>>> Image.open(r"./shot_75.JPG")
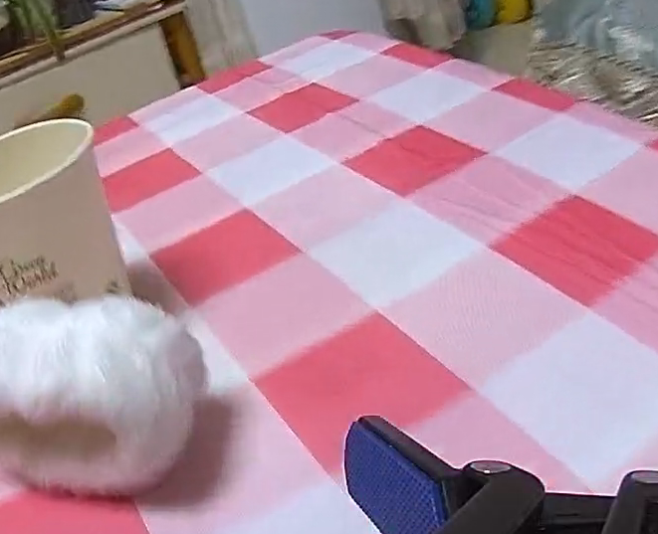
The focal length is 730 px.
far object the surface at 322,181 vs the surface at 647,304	surface at 322,181
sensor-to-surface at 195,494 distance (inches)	8.3
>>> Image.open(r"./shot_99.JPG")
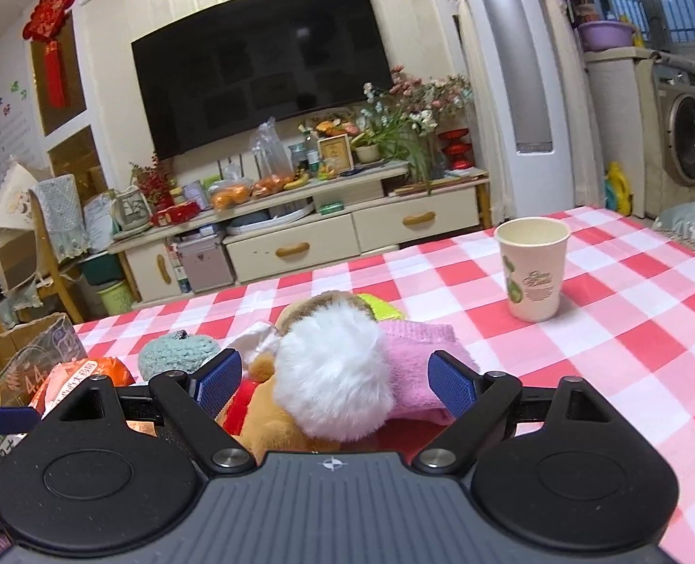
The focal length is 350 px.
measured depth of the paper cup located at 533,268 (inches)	10.3
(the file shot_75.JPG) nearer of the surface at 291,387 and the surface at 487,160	surface at 291,387
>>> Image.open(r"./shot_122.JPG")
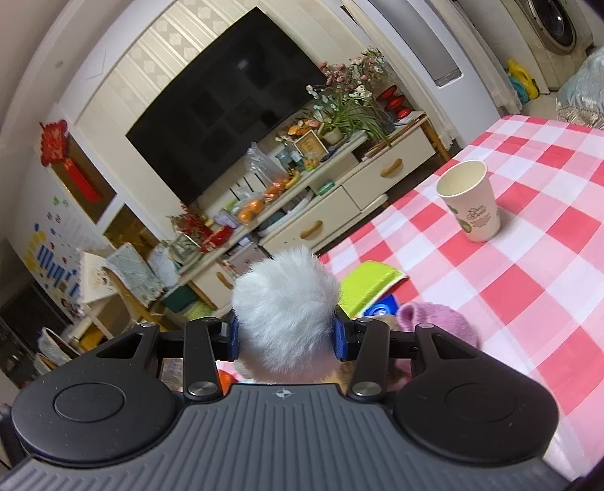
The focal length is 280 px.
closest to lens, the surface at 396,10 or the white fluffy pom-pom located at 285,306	white fluffy pom-pom located at 285,306
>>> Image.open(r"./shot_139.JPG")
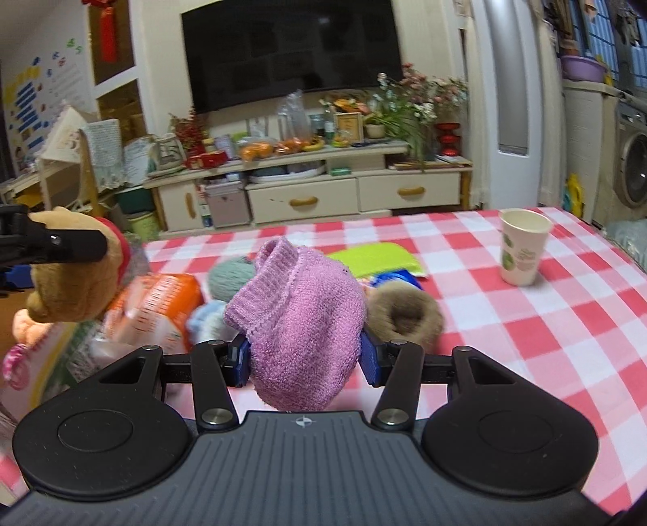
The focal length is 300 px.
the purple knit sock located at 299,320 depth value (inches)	4.4
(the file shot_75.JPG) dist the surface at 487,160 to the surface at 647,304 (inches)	5.0
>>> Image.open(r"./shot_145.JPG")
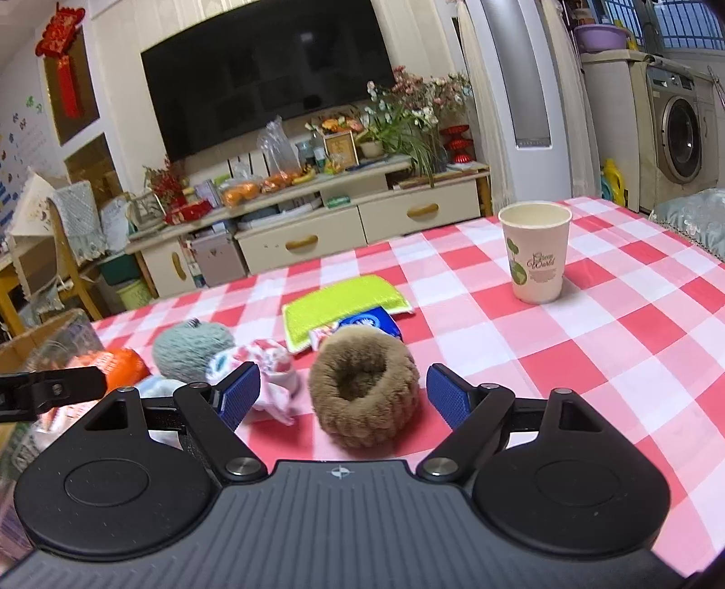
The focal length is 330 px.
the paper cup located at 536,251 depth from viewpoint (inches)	9.4
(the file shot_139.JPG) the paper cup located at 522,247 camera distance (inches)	9.8
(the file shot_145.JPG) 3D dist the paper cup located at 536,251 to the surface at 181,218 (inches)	53.6
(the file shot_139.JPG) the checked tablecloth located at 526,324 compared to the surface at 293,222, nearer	checked tablecloth located at 526,324
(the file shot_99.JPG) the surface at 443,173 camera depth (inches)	54.2
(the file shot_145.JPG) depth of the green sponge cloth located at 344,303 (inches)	12.4
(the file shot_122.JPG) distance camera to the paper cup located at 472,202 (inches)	9.6
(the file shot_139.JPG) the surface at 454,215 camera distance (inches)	18.3
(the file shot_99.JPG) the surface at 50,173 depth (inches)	53.9
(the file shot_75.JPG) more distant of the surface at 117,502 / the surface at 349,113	surface at 349,113
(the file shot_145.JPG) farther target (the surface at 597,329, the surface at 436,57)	surface at 436,57
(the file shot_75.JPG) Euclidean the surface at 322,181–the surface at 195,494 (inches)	7.5
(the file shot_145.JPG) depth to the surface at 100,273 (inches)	57.0
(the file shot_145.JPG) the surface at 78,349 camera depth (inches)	10.6
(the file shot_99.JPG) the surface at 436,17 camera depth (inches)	48.3
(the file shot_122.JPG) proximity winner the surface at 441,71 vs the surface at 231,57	surface at 441,71
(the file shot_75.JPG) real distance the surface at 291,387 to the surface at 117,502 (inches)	2.7
